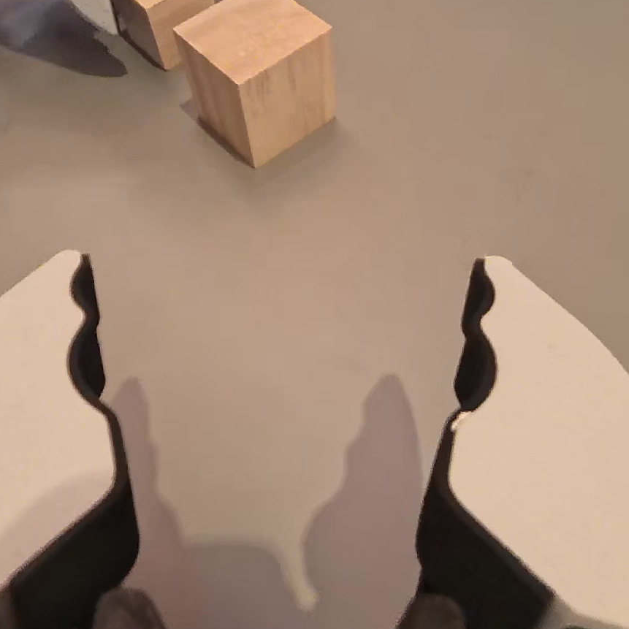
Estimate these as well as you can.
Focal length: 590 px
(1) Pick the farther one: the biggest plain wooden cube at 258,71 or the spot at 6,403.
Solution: biggest plain wooden cube at 258,71
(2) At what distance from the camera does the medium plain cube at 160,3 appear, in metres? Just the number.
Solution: 0.283
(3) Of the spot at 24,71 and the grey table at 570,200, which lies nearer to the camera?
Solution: grey table at 570,200
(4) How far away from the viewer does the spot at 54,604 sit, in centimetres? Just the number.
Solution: 6.5
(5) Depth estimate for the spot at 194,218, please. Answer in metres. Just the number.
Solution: 0.266
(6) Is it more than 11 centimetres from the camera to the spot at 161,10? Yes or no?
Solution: yes
